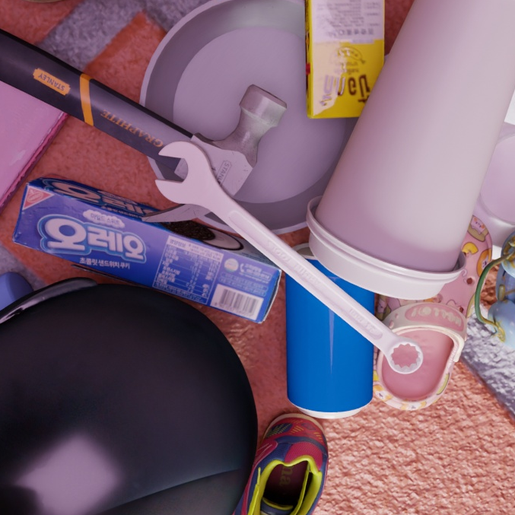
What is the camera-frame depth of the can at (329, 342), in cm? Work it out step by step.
Edges: (305, 243), (305, 412)
Real size parallel to the image plane ≈ 15.1 cm
Apparent size = 412 - 243 = 169 px
Focal length ≈ 700 px
Depth = focal length · real size / apparent size = 700 · 15.1 / 169 = 62.5 cm
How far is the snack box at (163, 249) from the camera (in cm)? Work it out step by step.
Edges: (21, 205), (277, 289)
Real size parallel to the image plane ≈ 23.7 cm
Apparent size = √((277 - 21)² + (289 - 205)²) = 269 px
Depth = focal length · real size / apparent size = 700 · 23.7 / 269 = 61.7 cm
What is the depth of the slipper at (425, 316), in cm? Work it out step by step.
Edges: (473, 215), (414, 409)
Real size parallel to the image plane ≈ 18.2 cm
Apparent size = √((473 - 414)² + (409 - 215)²) = 203 px
Depth = focal length · real size / apparent size = 700 · 18.2 / 203 = 62.8 cm
